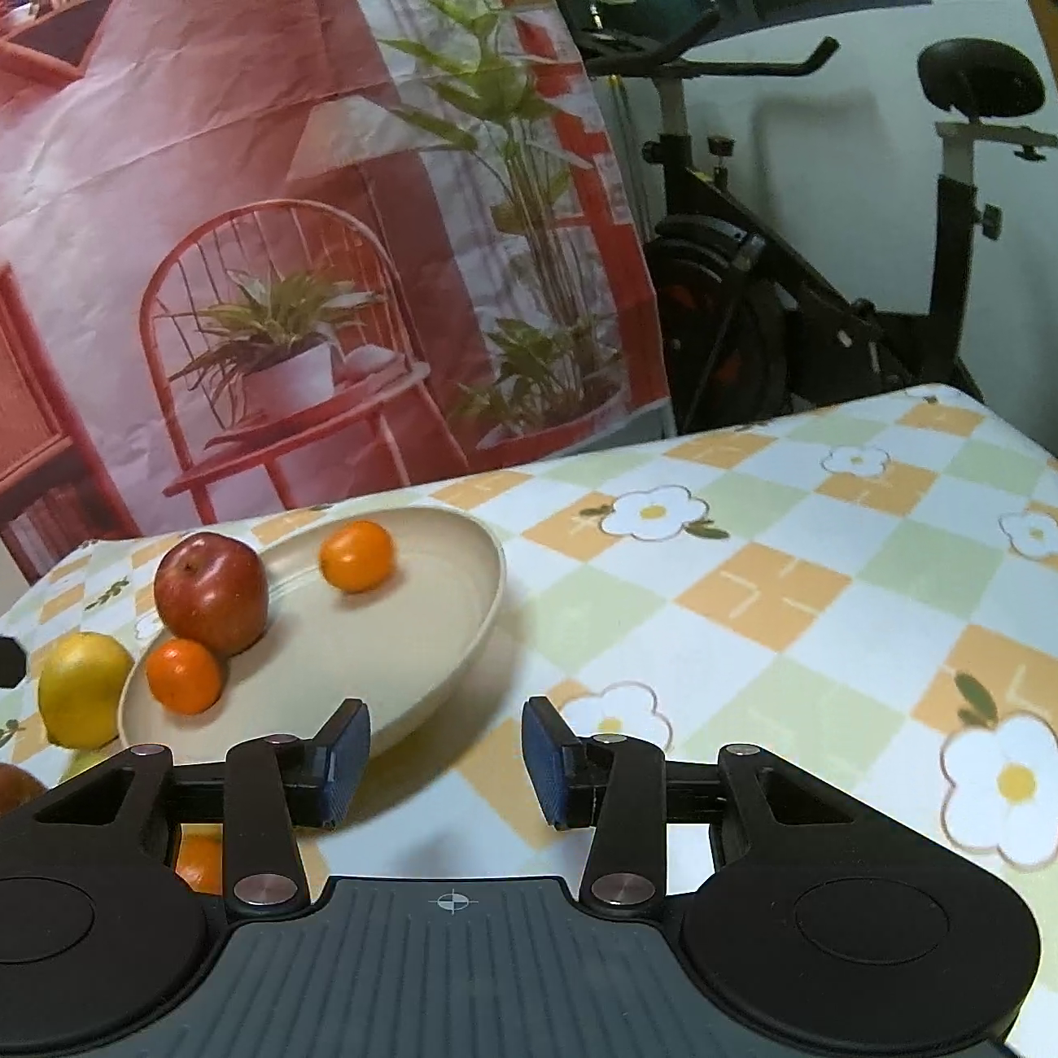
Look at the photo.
**The orange at <358, 556> — how wide is it in reality? Reply in plain English.**
Around 3.9 cm, I'd say.

**how far away is the orange at <358, 556> from the camera in this shot
Reply in plain English.**
It's roughly 30.1 cm from the lens.

